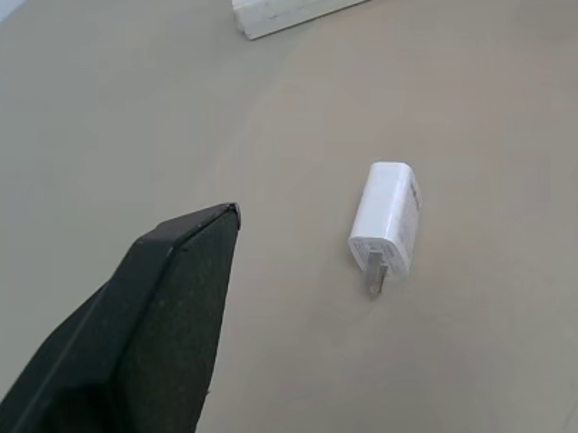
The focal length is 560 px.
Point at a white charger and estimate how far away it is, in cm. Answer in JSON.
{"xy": [384, 232], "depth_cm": 24.9}
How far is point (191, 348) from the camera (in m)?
0.078
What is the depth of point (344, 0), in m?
0.423
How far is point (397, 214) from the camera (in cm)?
25.7
